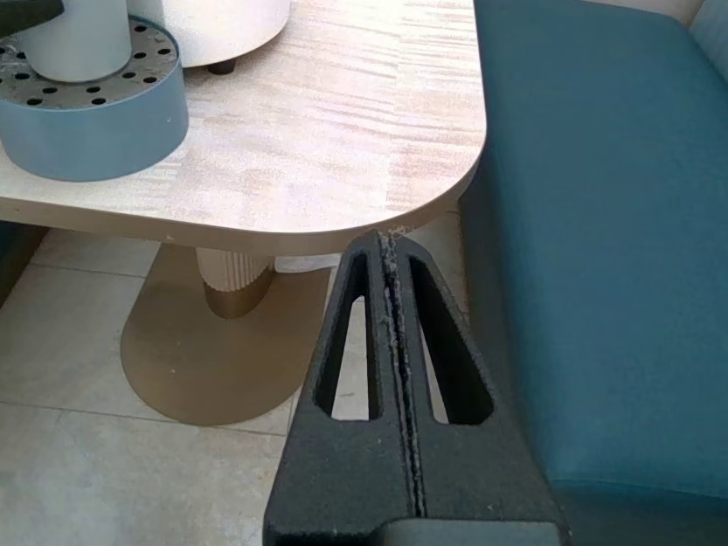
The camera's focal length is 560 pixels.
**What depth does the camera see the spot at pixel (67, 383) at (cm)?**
The spot at pixel (67, 383) sits about 102.2 cm away.

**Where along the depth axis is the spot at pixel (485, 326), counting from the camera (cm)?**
85.5 cm from the camera.

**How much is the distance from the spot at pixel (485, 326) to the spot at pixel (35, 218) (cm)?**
That's roughly 66.4 cm.

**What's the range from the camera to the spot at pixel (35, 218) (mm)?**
Looks like 316 mm.

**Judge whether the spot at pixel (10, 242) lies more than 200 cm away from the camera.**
nope

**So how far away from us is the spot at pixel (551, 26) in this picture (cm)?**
It's roughly 118.7 cm from the lens.

